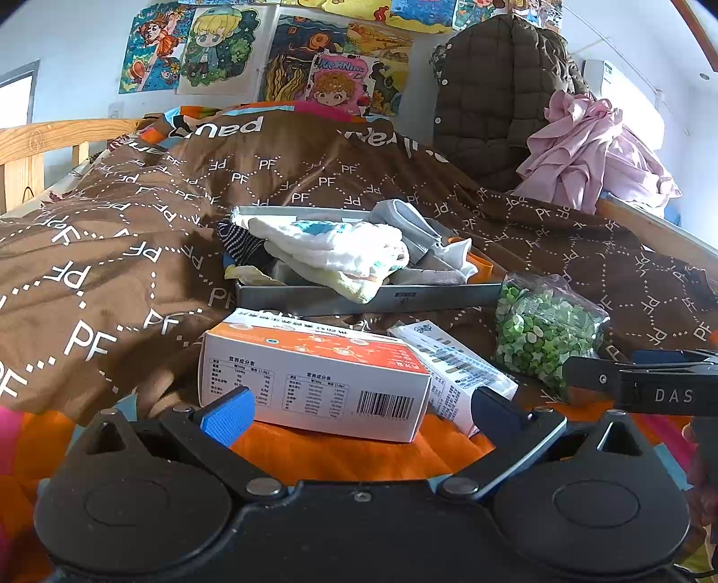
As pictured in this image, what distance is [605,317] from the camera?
0.982 feet

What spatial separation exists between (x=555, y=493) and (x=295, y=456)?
0.134 m

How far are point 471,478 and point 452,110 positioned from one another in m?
1.091

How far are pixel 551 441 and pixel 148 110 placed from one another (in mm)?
1388

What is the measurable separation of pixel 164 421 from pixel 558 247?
644 mm

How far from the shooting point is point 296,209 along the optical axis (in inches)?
20.02

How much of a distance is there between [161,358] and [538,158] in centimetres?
80.4

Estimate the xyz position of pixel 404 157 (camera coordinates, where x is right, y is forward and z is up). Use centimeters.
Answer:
(9.9, 74.9, 36.7)

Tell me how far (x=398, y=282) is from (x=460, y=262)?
3.47 inches

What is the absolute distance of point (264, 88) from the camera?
3.198 feet

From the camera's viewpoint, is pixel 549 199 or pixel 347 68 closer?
pixel 549 199

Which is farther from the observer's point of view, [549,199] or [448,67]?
[448,67]

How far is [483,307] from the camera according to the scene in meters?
0.389

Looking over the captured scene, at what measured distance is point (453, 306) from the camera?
37.6cm

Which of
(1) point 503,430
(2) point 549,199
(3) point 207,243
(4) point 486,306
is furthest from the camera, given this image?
(2) point 549,199

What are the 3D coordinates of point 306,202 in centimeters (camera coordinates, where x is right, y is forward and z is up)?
(-10.4, 58.7, 19.6)

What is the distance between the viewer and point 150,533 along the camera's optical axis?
0.039 m

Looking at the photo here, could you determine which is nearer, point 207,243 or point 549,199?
point 207,243

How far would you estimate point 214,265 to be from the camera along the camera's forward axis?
341mm

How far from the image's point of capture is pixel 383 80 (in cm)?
106.2

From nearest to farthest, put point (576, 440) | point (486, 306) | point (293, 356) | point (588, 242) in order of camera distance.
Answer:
point (576, 440) < point (293, 356) < point (486, 306) < point (588, 242)

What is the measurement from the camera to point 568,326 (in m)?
0.303

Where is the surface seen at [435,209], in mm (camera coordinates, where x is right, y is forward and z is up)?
(143, 639, 199)
